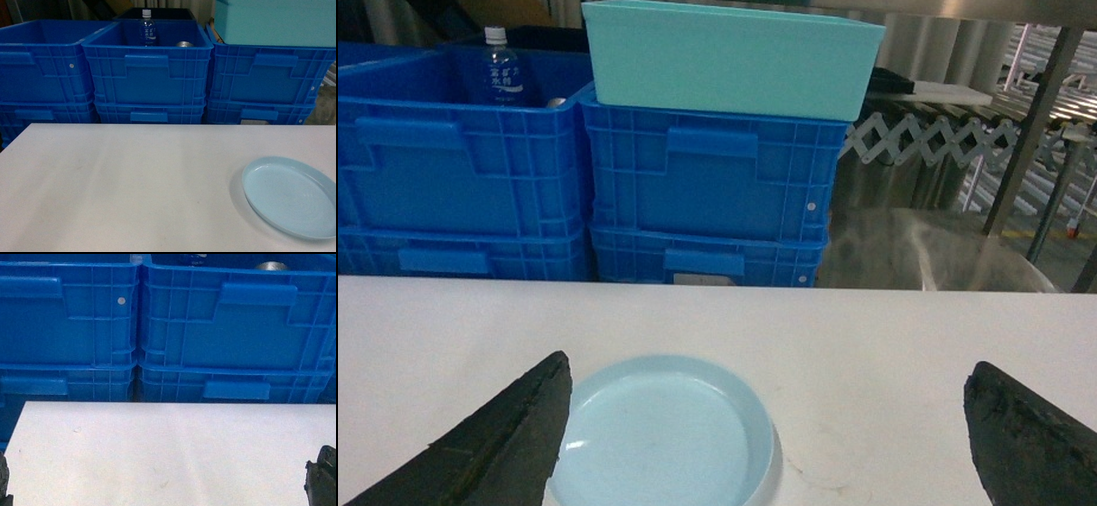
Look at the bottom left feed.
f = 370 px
I need to know if the spot at pixel 49,367 is closer than 40 centimetres to the camera. Reply YES or NO.
NO.
what is distance between the spot at pixel 55,406 and the spot at pixel 213,335
Roughly is fine.
It's about 26 centimetres.
So how far away from us is the spot at pixel 55,406 in this picture? Roughly is fine.
The camera is 55 centimetres from the spot at pixel 55,406.
how far the spot at pixel 320,322 from the spot at pixel 179,469
Roughly is fine.
The distance is about 30 centimetres.
Which would the camera see as farther away: the spot at pixel 179,469 or the spot at pixel 213,335?
That's the spot at pixel 213,335.
